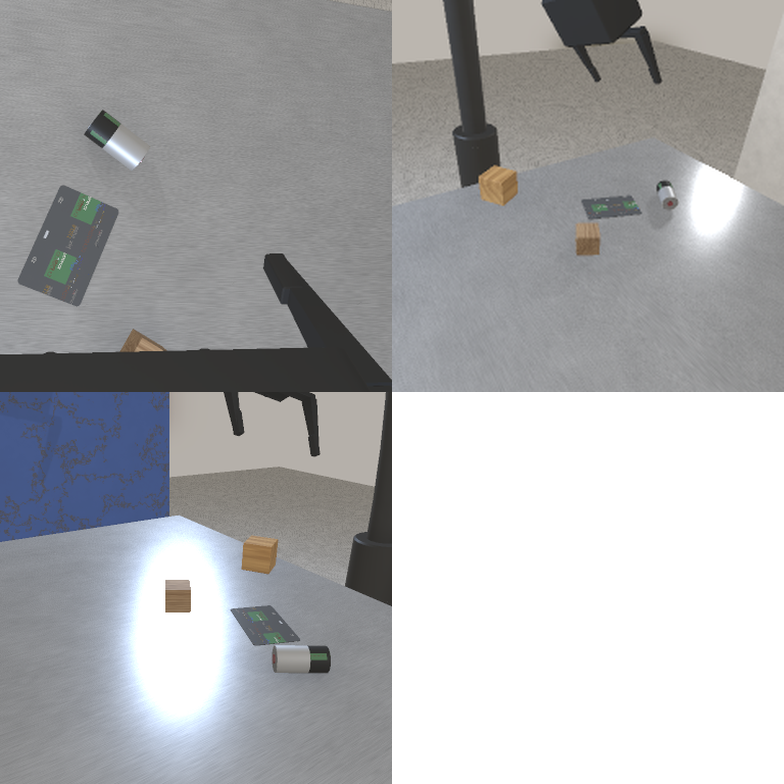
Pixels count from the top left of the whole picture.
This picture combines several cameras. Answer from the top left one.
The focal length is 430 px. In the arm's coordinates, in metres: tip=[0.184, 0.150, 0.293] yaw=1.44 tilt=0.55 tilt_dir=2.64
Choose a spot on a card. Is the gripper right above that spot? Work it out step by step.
Card: pixel (69, 246)
Going straight down, the gripper lands at: (73, 243)
Gap right in the image: about -0.004 m
Gap up in the image: about -0.003 m
Image right, in the arm's axes = (cos(yaw), sin(yaw)) = (cos(1.44), sin(1.44)) = (0.130, 0.991)
Image up, in the arm's axes = (-sin(yaw), cos(yaw)) = (-0.991, 0.130)
Move = gap right * image right + gap up * image up = -0.004 * (0.130, 0.991) + (-0.003) * (-0.991, 0.130) = (0.002, -0.004) m
New position = tip + move = (0.184, 0.150) + (0.002, -0.004) = (0.186, 0.146) m
Distance to move = sqrt(0.002^2 + (-0.004)^2) = 0.004 m
Lined up (within 0.02 m)? 0.004 < 0.02, so yes
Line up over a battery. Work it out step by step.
Battery: pixel (117, 140)
Going straight down, the gripper lands at: (73, 243)
Gap right in the image: about 0.033 m
Gap up in the image: about 0.081 m
Image right, in the arm's axes = (cos(yaw), sin(yaw)) = (cos(1.44), sin(1.44)) = (0.130, 0.991)
Image up, in the arm's axes = (-sin(yaw), cos(yaw)) = (-0.991, 0.130)
Move = gap right * image right + gap up * image up = 0.033 * (0.130, 0.991) + 0.081 * (-0.991, 0.130) = (-0.076, 0.043) m
New position = tip + move = (0.184, 0.150) + (-0.076, 0.043) = (0.108, 0.193) m
Distance to move = sqrt((-0.076)^2 + 0.043^2) = 0.087 m
Lined up before the move (within 0.02 m)? 0.087 >= 0.02, so no
